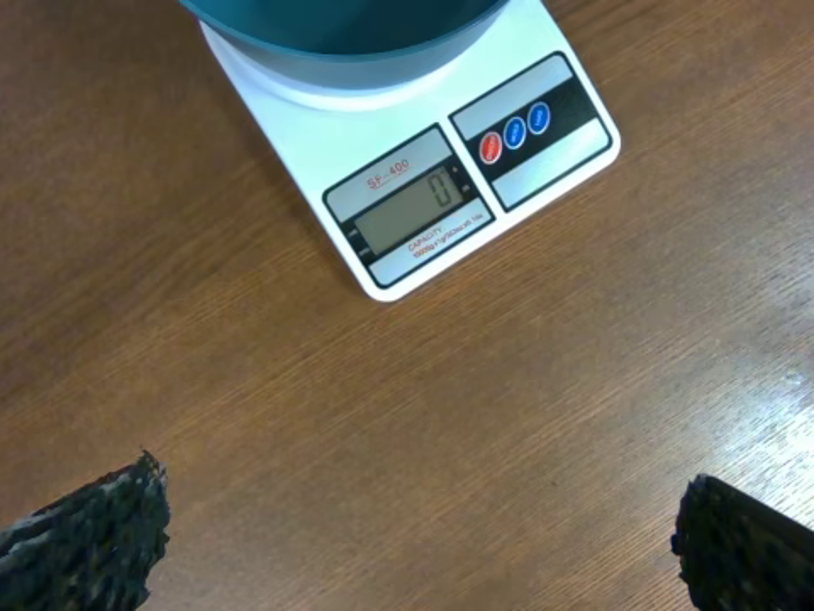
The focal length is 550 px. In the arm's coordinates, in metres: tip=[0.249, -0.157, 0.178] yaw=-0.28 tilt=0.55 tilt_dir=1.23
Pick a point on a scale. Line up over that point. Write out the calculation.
Scale: pixel (428, 160)
Going straight down, the gripper lands at: (415, 404)
Gap right in the image ~ 0.004 m
Gap up in the image ~ 0.120 m
Image right, in the arm's axes = (cos(yaw), sin(yaw)) = (cos(-0.28), sin(-0.28)) = (0.961, -0.276)
Image up, in the arm's axes = (-sin(yaw), cos(yaw)) = (0.276, 0.961)
Move = gap right * image right + gap up * image up = 0.004 * (0.961, -0.276) + 0.120 * (0.276, 0.961) = (0.037, 0.114) m
Target = tip + move = (0.249, -0.157) + (0.037, 0.114) = (0.286, -0.043) m
Length of the move = sqrt(0.037**2 + 0.114**2) = 0.120 m
Lined up before the move (within 0.02 m)? 0.120 >= 0.02, so no
